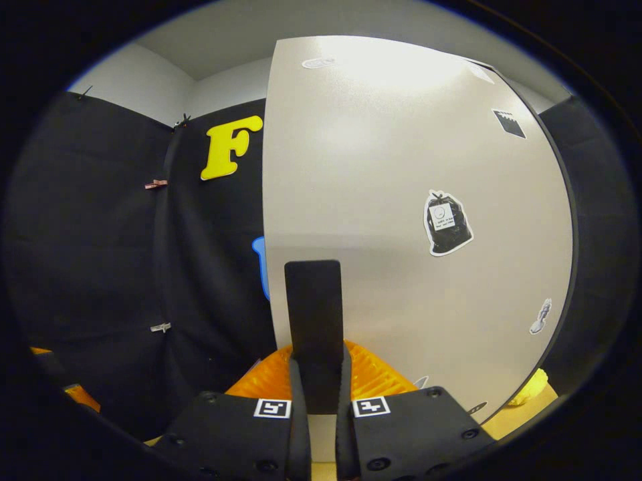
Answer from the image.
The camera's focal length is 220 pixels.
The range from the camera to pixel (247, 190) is 27.6 inches.
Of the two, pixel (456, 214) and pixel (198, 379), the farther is pixel (198, 379).
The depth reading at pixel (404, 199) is 6.0 inches.
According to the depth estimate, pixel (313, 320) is 4.8 inches from the camera.
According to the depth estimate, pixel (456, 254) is 5.9 inches from the camera.
